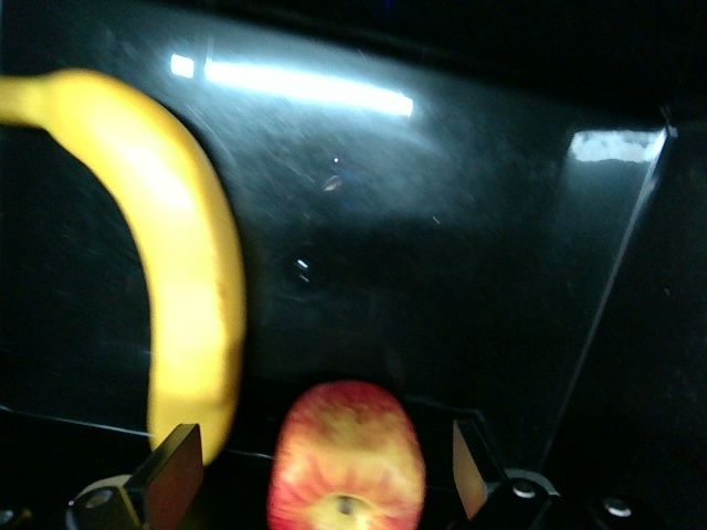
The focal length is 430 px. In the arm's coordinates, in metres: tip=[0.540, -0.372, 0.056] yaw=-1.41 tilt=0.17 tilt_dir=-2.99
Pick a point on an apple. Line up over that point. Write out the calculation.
Apple: pixel (349, 464)
Where the gripper would land: (337, 358)
Error right in the image: about 0.007 m
Error up in the image: about -0.014 m
Image right, in the arm's axes = (cos(yaw), sin(yaw)) = (cos(-1.41), sin(-1.41)) = (0.160, -0.987)
Image up, in the arm's axes = (-sin(yaw), cos(yaw)) = (0.987, 0.160)
Move = error right * image right + error up * image up = 0.007 * (0.160, -0.987) + (-0.014) * (0.987, 0.160) = (-0.013, -0.009) m
Target = tip + move = (0.540, -0.372) + (-0.013, -0.009) = (0.527, -0.381) m
Length of the move = sqrt((-0.013)^2 + (-0.009)^2) = 0.016 m
Lined up already (within 0.02 m)? 0.016 < 0.02, so yes
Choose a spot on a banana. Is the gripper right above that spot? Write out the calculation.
Banana: pixel (138, 149)
Where the gripper would land: (337, 358)
Error right in the image: about -0.072 m
Error up in the image: about 0.106 m
Image right, in the arm's axes = (cos(yaw), sin(yaw)) = (cos(-1.41), sin(-1.41)) = (0.160, -0.987)
Image up, in the arm's axes = (-sin(yaw), cos(yaw)) = (0.987, 0.160)
Move = error right * image right + error up * image up = -0.072 * (0.160, -0.987) + 0.106 * (0.987, 0.160) = (0.093, 0.088) m
Target = tip + move = (0.540, -0.372) + (0.093, 0.088) = (0.633, -0.284) m
Length of the move = sqrt(0.093^2 + 0.088^2) = 0.128 m
Lined up (within 0.02 m)? 0.128 >= 0.02, so no
